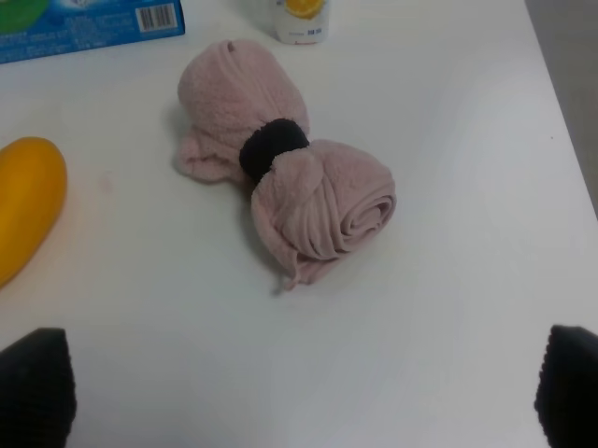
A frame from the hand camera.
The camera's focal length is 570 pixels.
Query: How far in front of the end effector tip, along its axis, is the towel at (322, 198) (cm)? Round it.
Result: 25 cm
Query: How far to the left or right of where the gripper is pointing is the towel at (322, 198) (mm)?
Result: right by 19 mm
